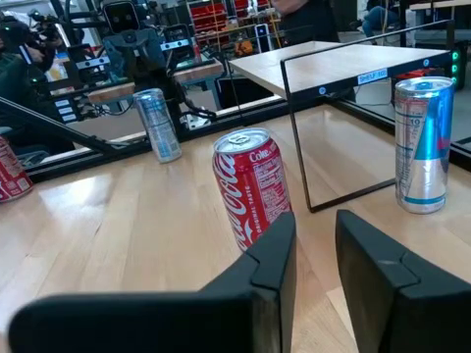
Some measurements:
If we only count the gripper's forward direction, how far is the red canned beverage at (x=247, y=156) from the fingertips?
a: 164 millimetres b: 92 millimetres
a
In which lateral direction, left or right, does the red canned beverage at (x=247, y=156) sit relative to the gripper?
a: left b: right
a
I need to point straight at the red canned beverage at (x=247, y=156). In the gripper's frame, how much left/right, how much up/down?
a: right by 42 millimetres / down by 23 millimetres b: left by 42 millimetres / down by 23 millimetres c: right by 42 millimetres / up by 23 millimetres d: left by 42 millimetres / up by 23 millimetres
b
